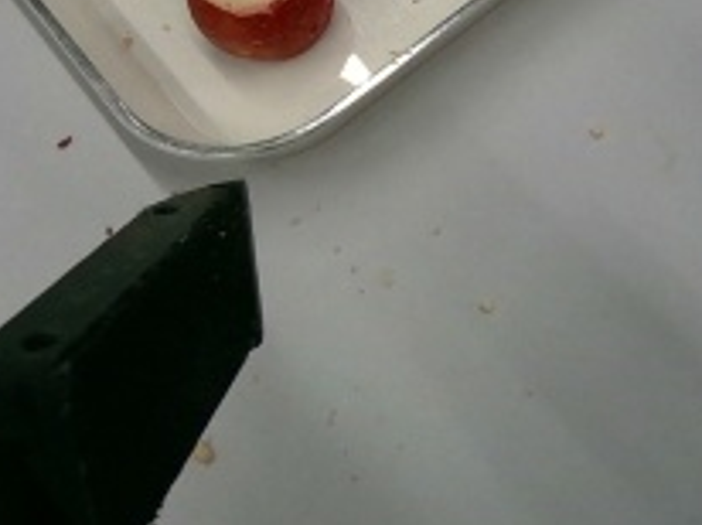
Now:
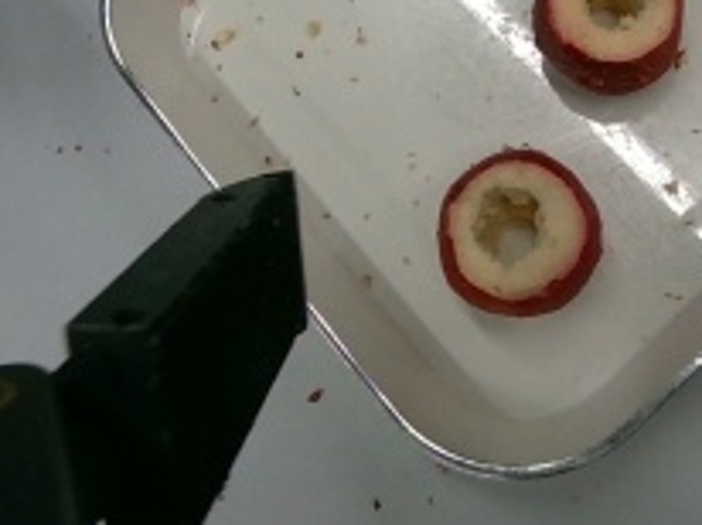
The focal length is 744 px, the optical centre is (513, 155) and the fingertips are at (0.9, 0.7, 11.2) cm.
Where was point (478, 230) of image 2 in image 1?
out of view
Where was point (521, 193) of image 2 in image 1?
out of view
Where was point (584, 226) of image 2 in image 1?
out of view
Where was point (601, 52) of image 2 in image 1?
out of view
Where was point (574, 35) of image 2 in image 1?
out of view
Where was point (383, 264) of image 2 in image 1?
[144, 30]
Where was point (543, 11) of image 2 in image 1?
out of view
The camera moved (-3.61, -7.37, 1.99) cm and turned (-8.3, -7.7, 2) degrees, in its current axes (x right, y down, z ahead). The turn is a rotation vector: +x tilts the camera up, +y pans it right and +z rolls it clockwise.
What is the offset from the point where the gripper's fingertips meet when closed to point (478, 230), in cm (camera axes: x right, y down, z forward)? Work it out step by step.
Match in image 1: out of view, so can't triangulate
Depth by eye ≈ 13.5 cm
Right of the camera = (x − centre x) × depth ÷ focal length = (478 − 513) × 13.5 ÷ 744 = -0.6 cm
Down from the camera = (y − centre y) × depth ÷ focal length = (230 − 155) × 13.5 ÷ 744 = 1.4 cm
Offset = (right, down, depth) − fingertips = (-0.6, 1.4, 13.5) − (0.9, 0.7, 11.2) = (-1.5, 0.7, 2.3) cm
Is that point where the fingertips would close? no
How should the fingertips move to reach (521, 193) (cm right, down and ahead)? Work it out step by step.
Match in image 1: out of view, so can't triangulate
Depth by eye ≈ 13.5 cm
Right of the camera = (x − centre x) × depth ÷ focal length = (521 − 513) × 13.5 ÷ 744 = 0.1 cm
Down from the camera = (y − centre y) × depth ÷ focal length = (193 − 155) × 13.5 ÷ 744 = 0.7 cm
Offset = (right, down, depth) − fingertips = (0.1, 0.7, 13.5) − (0.9, 0.7, 11.2) = (-0.8, 0.0, 2.3) cm
Is that point where the fingertips would close? no
